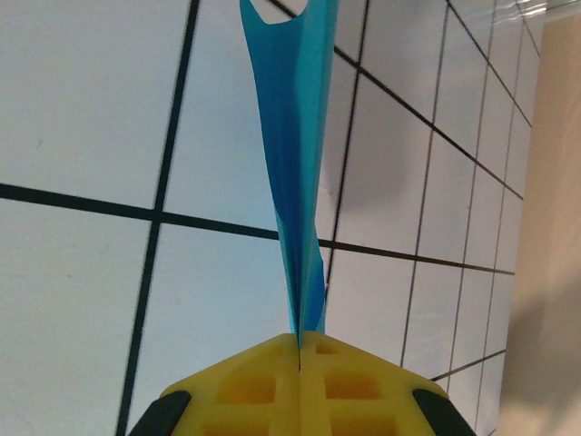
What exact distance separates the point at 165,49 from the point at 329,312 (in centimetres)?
14.6

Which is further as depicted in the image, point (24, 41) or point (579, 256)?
point (579, 256)

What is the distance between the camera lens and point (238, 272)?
15.1cm

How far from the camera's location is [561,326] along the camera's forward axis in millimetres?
483

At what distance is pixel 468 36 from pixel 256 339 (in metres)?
0.31

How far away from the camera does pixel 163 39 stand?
12.2 centimetres

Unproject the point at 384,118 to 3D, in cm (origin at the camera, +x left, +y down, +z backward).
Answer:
(-5.9, -6.4, -22.3)

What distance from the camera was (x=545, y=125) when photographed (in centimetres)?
53.0

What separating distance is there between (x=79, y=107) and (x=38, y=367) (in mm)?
77

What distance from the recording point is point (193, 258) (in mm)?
136

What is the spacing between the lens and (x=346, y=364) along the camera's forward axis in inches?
2.85

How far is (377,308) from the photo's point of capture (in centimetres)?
23.2

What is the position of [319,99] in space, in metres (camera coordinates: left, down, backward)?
(-0.007, -0.029, -0.085)

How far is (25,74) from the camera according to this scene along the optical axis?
9.6 centimetres

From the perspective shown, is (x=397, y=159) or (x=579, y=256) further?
(x=579, y=256)

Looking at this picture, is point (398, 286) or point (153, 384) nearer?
point (153, 384)

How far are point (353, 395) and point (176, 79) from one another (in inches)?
4.49

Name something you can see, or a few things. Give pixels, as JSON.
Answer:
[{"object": "cyan-blue paper", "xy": [296, 182]}]
